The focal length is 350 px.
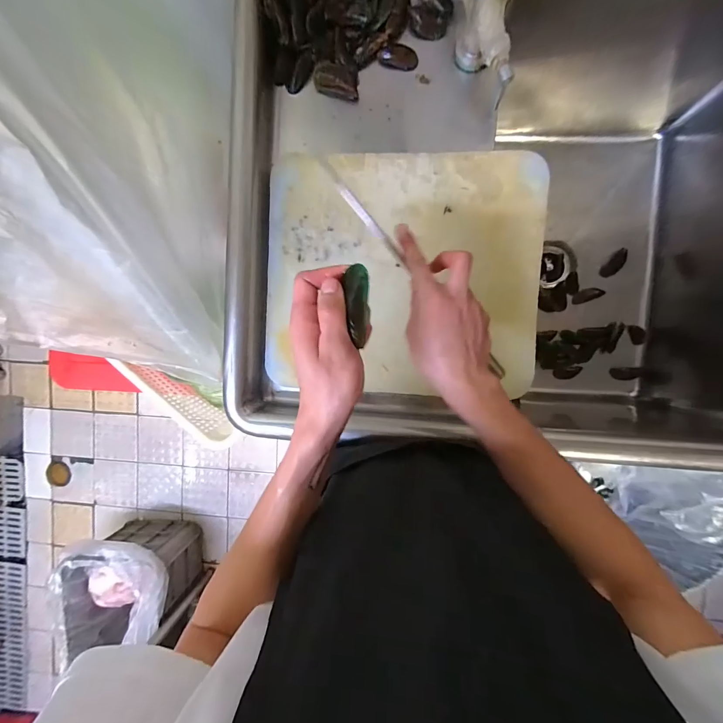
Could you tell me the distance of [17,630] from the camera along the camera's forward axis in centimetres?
159.4

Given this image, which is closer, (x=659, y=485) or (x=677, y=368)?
(x=677, y=368)

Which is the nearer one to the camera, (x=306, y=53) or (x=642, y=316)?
(x=306, y=53)

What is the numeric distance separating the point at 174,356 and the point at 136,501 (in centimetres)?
135.9

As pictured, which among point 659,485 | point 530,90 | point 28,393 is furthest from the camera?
point 28,393

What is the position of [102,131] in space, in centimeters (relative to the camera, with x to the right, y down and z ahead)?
(-24.0, -21.2, 32.4)

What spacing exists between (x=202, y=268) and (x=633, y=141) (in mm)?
996

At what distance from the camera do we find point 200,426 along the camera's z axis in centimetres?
74.0

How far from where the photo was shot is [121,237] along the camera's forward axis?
1.118ft

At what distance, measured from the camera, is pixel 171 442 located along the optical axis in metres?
1.460

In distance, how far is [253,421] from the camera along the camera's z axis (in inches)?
19.52

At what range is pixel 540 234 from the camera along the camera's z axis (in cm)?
47.6

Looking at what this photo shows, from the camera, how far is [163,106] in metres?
0.428

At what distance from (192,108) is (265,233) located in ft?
0.595

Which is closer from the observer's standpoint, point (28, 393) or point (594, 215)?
point (594, 215)

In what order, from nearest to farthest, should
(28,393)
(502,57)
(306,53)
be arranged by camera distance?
(502,57), (306,53), (28,393)

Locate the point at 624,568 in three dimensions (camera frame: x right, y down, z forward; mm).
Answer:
(219, 172, 292)

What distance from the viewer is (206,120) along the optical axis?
1.649 ft

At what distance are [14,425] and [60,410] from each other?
27.6 cm

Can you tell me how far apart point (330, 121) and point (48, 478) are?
1881 mm

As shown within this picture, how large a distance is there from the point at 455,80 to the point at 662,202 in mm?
627

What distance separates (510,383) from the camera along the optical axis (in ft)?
1.697

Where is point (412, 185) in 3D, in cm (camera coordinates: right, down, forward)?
(7.4, -25.4, 50.8)
